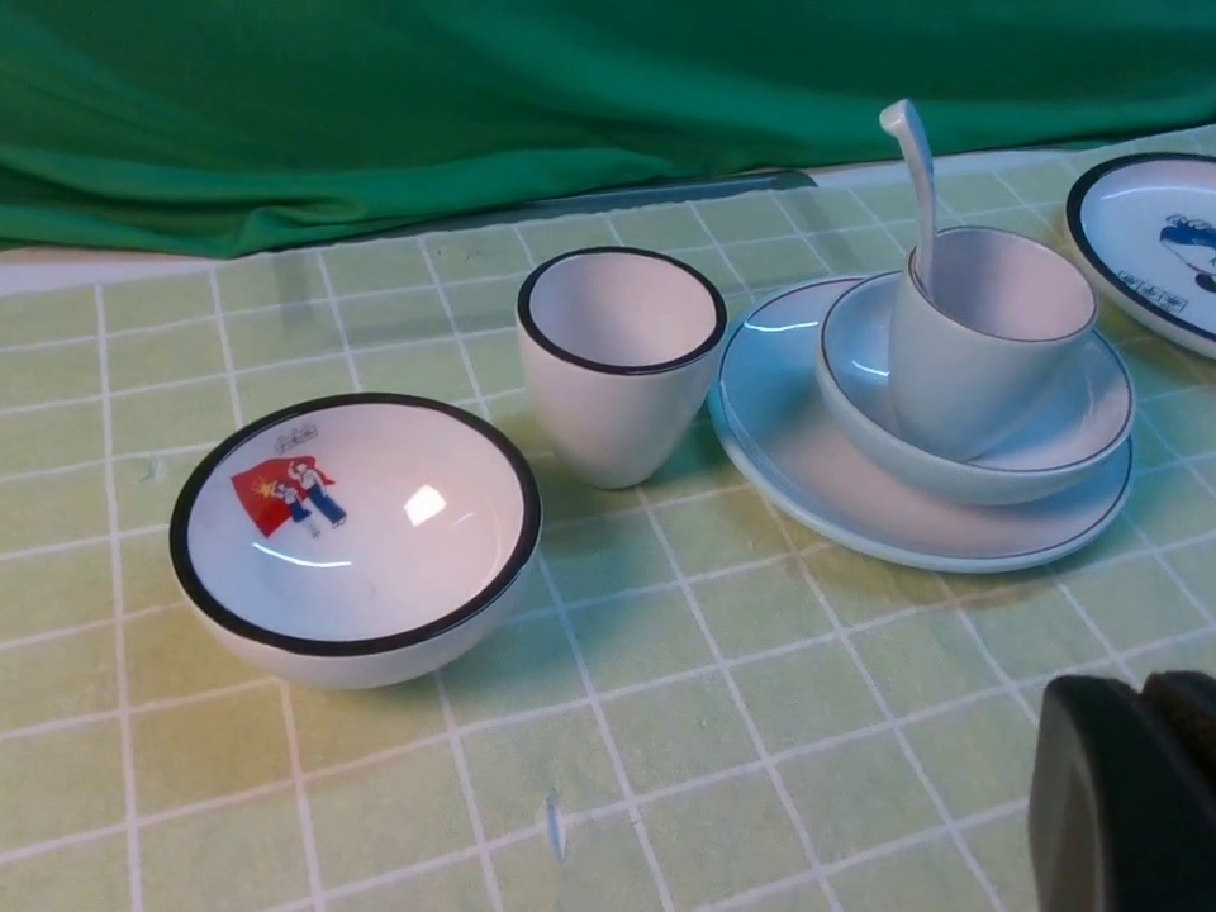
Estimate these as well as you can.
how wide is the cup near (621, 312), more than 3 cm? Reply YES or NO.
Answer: YES
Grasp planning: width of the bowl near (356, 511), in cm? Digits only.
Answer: 10.9
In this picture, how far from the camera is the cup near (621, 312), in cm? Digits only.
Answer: 44.3
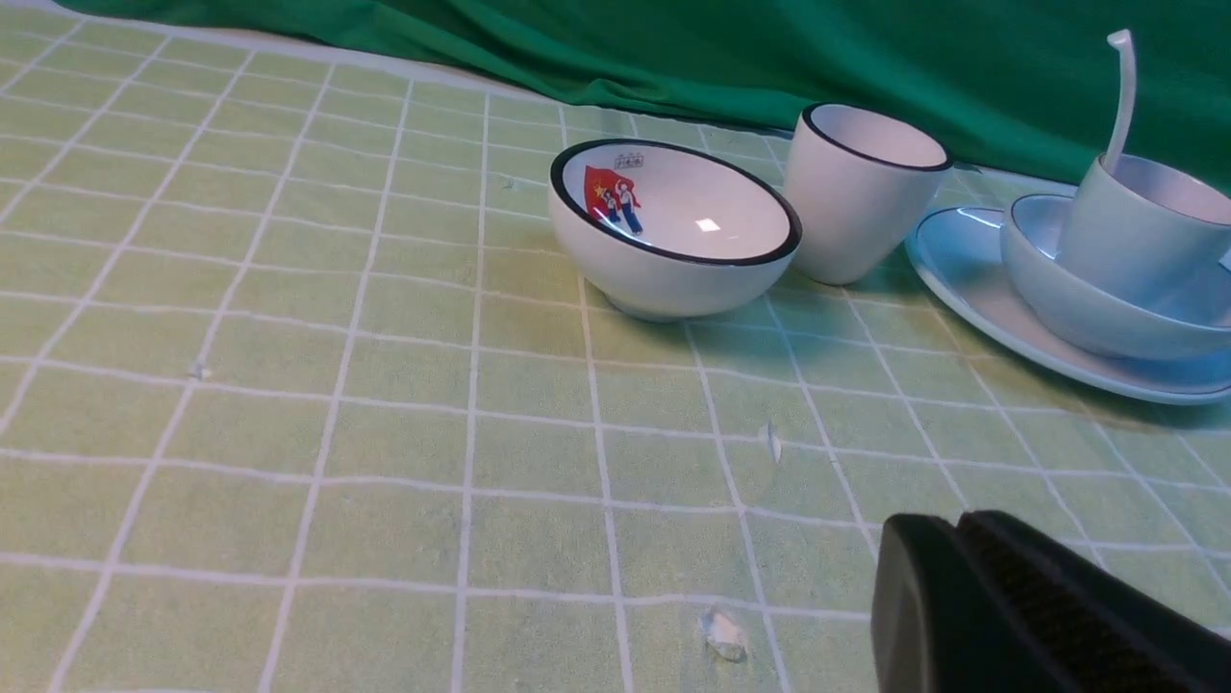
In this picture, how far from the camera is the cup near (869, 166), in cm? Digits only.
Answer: 39.6
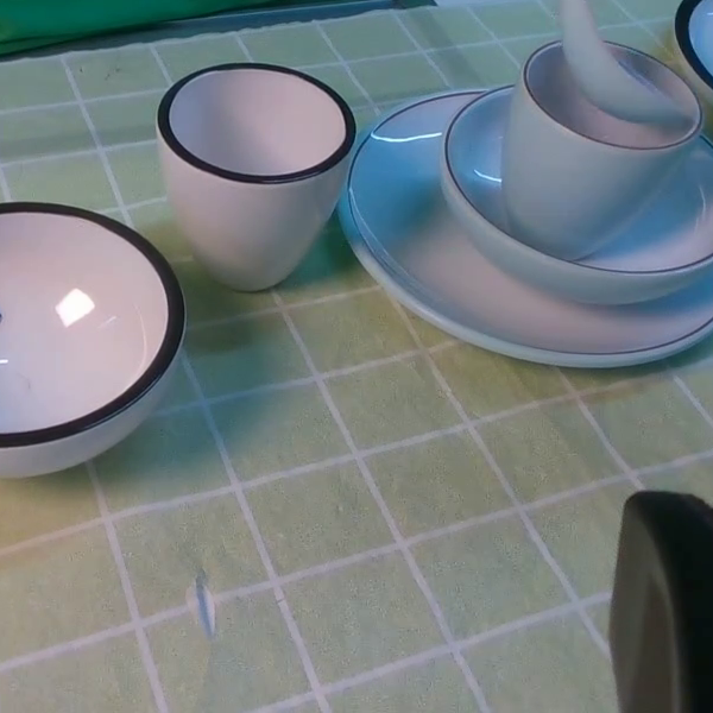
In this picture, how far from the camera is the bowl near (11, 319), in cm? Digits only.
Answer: 41.0
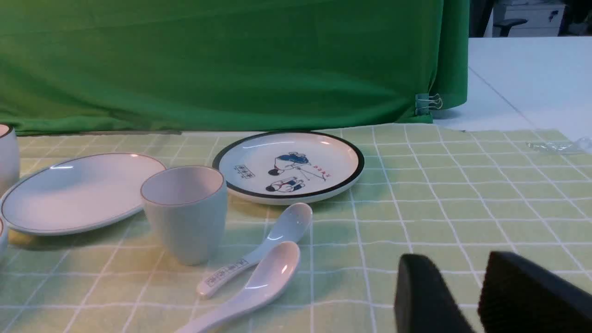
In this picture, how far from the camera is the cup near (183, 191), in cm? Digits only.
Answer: 40.4
